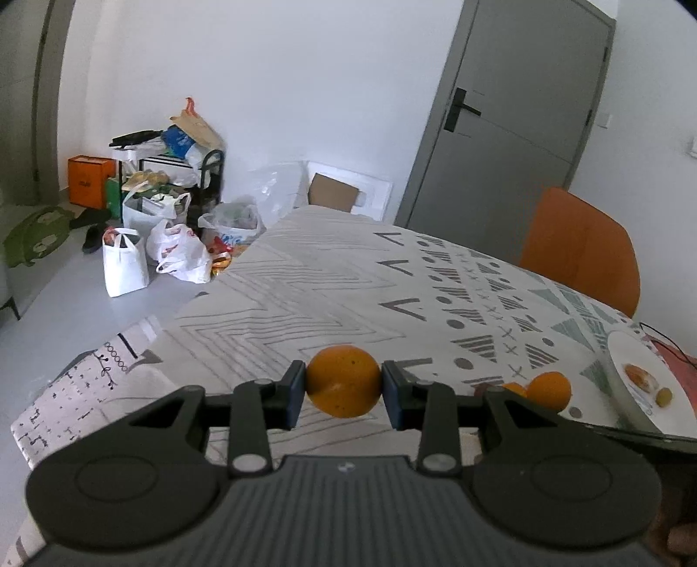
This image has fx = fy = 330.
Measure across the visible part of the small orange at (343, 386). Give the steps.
Actual size ~ 3.2 cm
Endpoints: (343, 345), (343, 417)
Size in pixels = 417 - 345 = 72 px
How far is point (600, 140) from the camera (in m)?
1.174
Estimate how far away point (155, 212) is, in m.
1.331
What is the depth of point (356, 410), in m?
0.134
